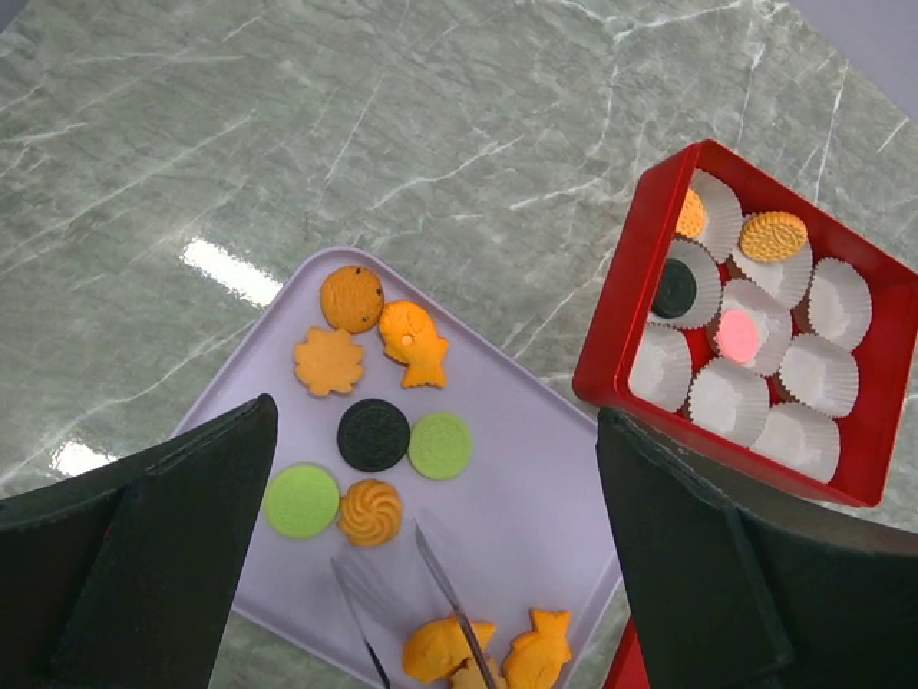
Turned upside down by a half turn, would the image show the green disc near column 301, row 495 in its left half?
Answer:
no
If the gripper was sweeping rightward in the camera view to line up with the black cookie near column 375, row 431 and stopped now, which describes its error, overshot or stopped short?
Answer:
overshot
